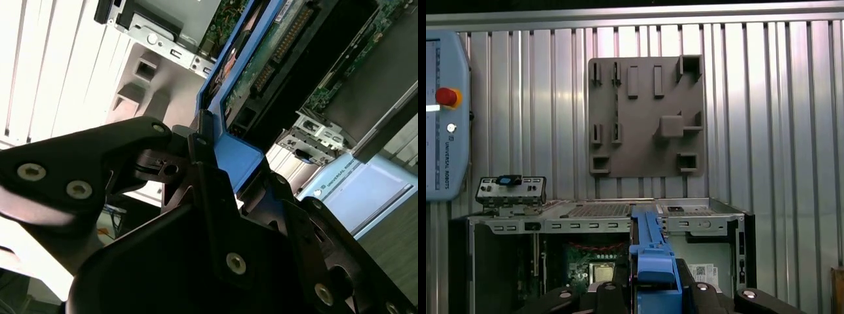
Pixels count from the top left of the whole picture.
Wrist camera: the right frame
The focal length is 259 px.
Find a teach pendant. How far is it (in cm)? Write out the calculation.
Position in the image: (445, 118)
Edges: (447, 30), (447, 200)
Size in pixels = 200 - 30 = 170 px
True size ≈ 29.1 cm
Depth = focal length × true size / size in pixels = 259 × 29.1 / 170 = 44.3 cm
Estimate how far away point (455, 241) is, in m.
0.300
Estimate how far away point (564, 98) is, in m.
0.476
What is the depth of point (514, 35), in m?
0.479
